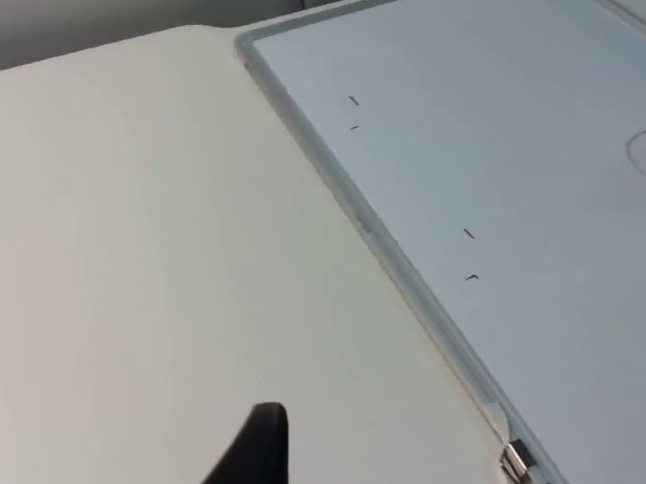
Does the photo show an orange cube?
no
Find the metal clip. Give the pixel, then the depth in centimeters.
<520, 463>, 39.2 centimetres
